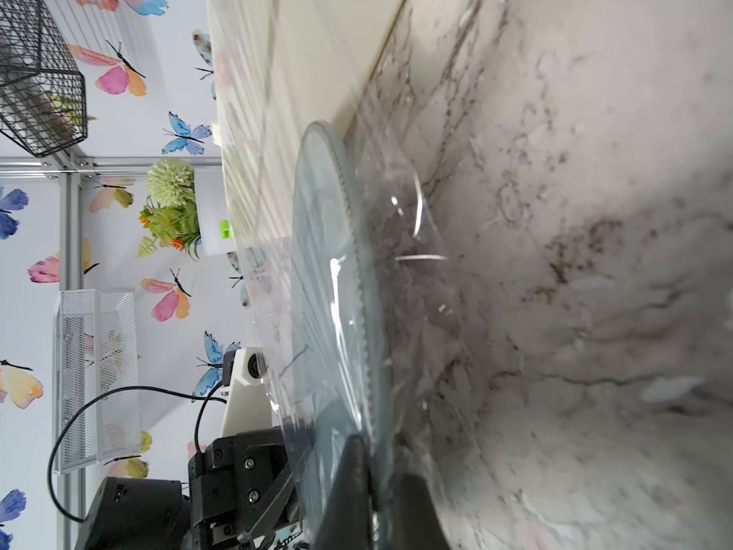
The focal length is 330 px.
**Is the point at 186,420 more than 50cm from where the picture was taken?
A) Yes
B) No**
A

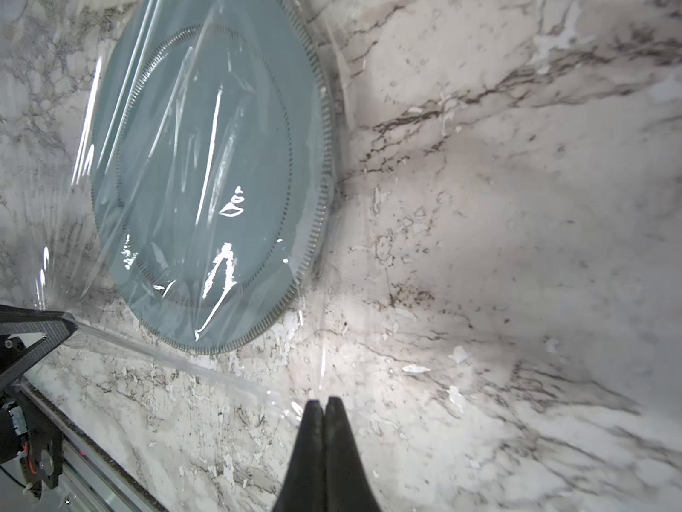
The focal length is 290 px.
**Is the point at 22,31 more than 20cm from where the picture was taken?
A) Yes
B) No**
A

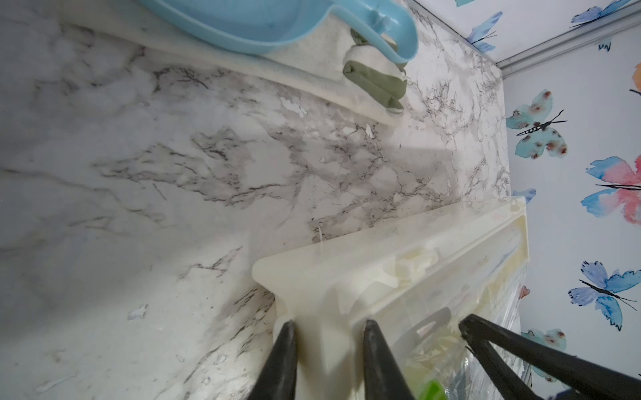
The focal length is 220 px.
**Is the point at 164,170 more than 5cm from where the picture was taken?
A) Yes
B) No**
A

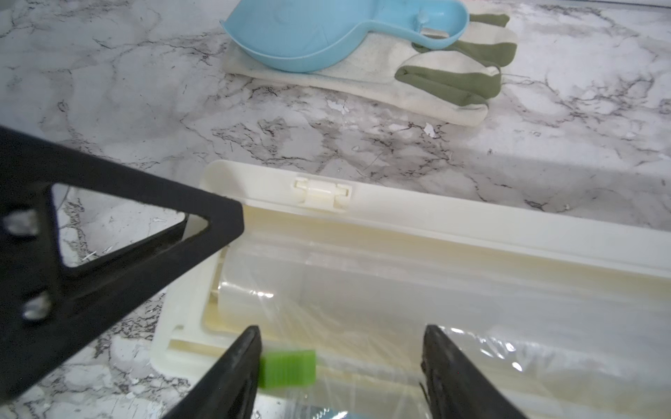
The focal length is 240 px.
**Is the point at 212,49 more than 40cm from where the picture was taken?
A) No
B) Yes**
A

